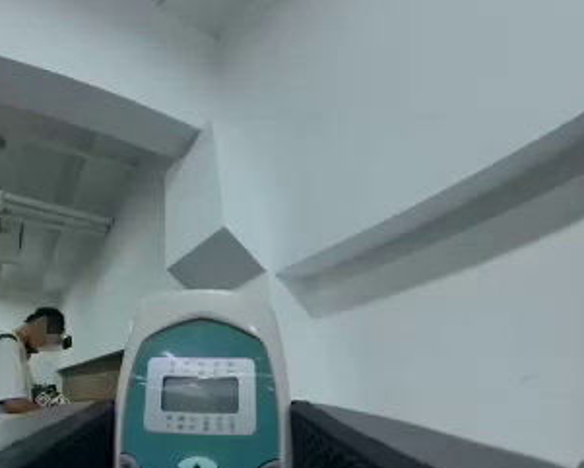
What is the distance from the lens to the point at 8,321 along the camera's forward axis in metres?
3.31

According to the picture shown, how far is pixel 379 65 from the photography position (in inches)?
35.18

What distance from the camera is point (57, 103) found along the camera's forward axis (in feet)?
2.80

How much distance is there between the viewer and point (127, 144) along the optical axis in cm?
234.2

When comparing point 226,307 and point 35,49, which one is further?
point 35,49

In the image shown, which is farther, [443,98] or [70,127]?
[70,127]

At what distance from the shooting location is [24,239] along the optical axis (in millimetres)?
2846

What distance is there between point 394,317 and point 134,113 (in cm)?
118.7

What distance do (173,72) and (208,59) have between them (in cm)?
43.3

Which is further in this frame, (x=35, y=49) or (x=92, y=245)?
(x=92, y=245)

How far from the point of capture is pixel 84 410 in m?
0.06

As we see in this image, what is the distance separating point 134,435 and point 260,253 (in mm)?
908

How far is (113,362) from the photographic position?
88.50 inches

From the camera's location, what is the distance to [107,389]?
2246 mm

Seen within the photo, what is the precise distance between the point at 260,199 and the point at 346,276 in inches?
16.41

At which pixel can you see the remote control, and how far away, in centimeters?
[198,418], 7.6 centimeters

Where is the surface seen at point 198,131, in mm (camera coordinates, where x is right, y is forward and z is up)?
(-386, 1207, 457)

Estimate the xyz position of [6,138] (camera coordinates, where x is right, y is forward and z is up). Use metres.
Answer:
(-2.270, 1.639, 0.883)
